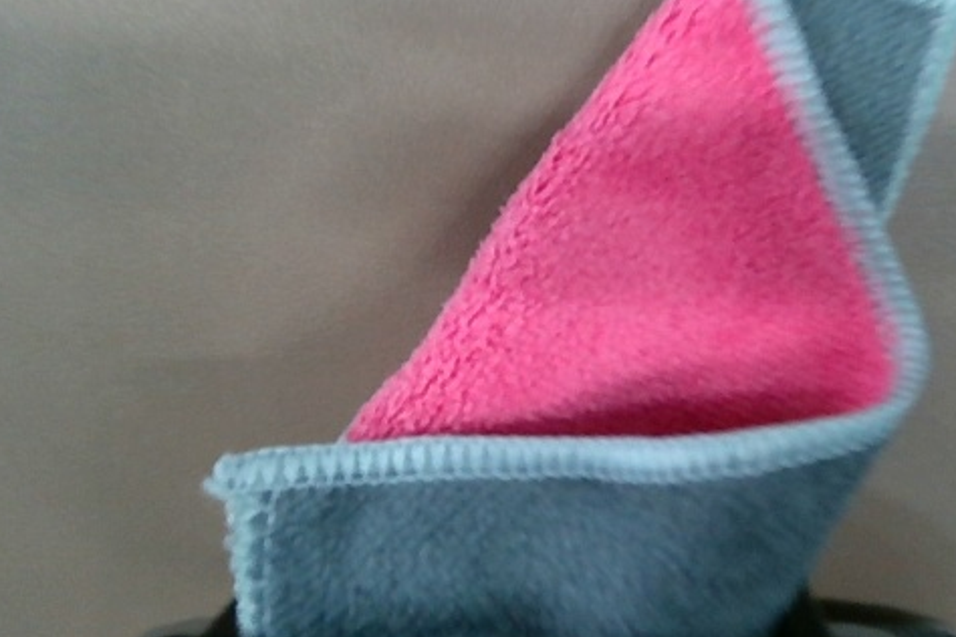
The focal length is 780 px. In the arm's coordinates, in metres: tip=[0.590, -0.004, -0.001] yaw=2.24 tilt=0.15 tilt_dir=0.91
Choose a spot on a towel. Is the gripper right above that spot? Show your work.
Towel: at (547, 551)
Where the gripper would land: (544, 561)
Gap right in the image ~ 0.002 m
Gap up in the image ~ 0.037 m
Image right, in the arm's axes = (cos(yaw), sin(yaw)) = (cos(2.24), sin(2.24)) = (-0.620, 0.784)
Image up, in the arm's axes = (-sin(yaw), cos(yaw)) = (-0.784, -0.620)
Move = gap right * image right + gap up * image up = 0.002 * (-0.620, 0.784) + 0.037 * (-0.784, -0.620) = (-0.030, -0.021) m
New position = tip + move = (0.590, -0.004) + (-0.030, -0.021) = (0.560, -0.025) m
Length of the move = sqrt((-0.030)**2 + (-0.021)**2) = 0.037 m
Lined up (within 0.02 m)? 0.037 >= 0.02, so no
